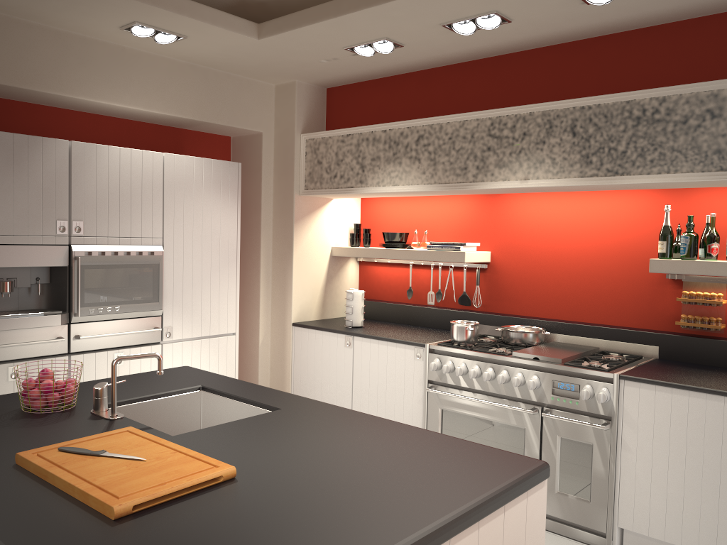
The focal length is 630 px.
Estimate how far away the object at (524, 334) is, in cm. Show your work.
Endpoints: (496, 330), (546, 334)
Real size ≈ 34.8 cm
Size in the image = √((546 − 496)² + (334 − 330)²) = 50 px
Distance from the camera = focal length × real size ÷ size in the image = 630 × 34.8 ÷ 50 = 438.5 cm
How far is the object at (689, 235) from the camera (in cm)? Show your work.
Endpoints: (690, 215), (688, 259)
Real size ≈ 26.4 cm
Size in the image = √((690 − 688)² + (259 − 215)²) = 44 px
Distance from the camera = focal length × real size ÷ size in the image = 630 × 26.4 ÷ 44 = 378.0 cm
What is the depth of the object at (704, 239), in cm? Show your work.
Endpoints: (707, 214), (701, 259)
Real size ≈ 27.6 cm
Size in the image = √((707 − 701)² + (259 − 214)²) = 45 px
Distance from the camera = focal length × real size ÷ size in the image = 630 × 27.6 ÷ 45 = 386.4 cm
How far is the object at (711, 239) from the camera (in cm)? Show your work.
Endpoints: (712, 213), (711, 259)
Real size ≈ 27.6 cm
Size in the image = √((712 − 711)² + (259 − 213)²) = 46 px
Distance from the camera = focal length × real size ÷ size in the image = 630 × 27.6 ÷ 46 = 378.0 cm
